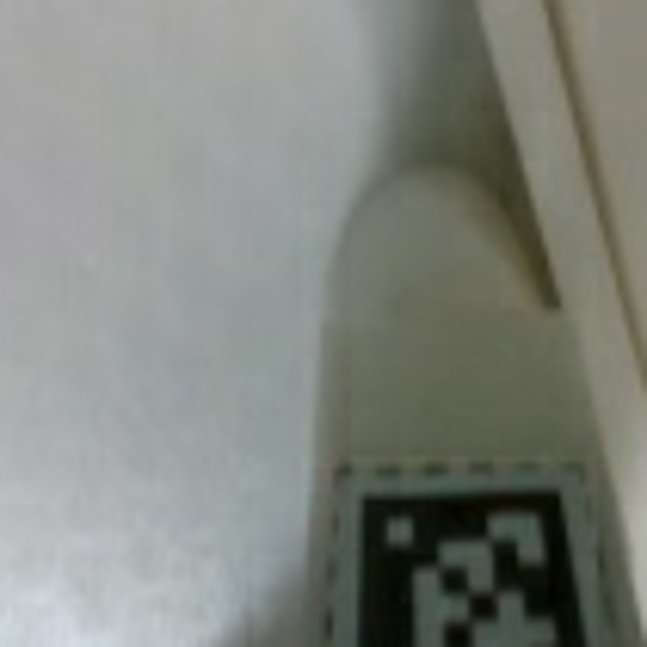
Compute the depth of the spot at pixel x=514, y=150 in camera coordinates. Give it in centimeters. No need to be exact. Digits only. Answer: 14
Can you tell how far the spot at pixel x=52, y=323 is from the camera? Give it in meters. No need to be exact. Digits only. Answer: 0.14
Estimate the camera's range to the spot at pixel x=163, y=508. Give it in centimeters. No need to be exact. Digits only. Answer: 15
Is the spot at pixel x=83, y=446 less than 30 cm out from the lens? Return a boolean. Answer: True
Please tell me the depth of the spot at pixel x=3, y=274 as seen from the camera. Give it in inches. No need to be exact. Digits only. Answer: 6
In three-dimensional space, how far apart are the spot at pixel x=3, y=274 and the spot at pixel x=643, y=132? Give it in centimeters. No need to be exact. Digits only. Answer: 9
